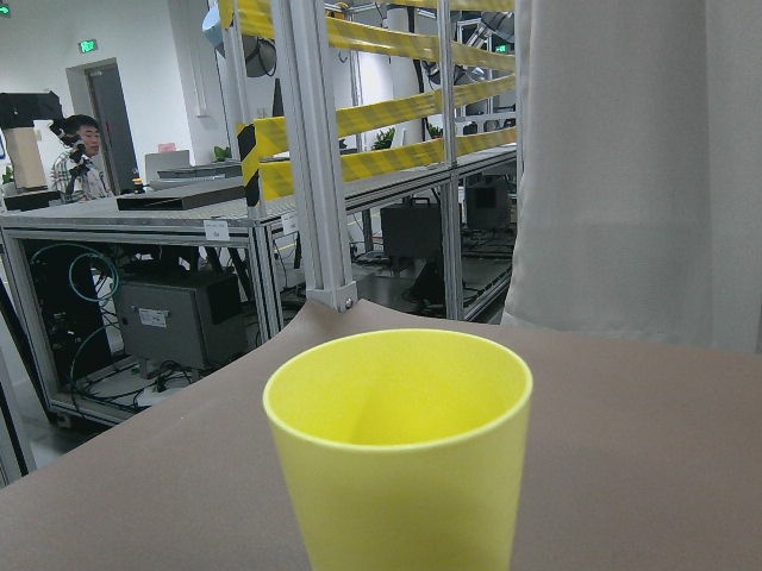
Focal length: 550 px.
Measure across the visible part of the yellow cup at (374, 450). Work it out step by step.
True size: about 6.7 cm
Endpoints: (278, 450), (523, 450)
Size in pixels = 523 - 278 = 245 px
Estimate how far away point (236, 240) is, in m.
1.35
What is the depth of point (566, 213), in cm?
94.5
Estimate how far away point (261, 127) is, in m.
1.32
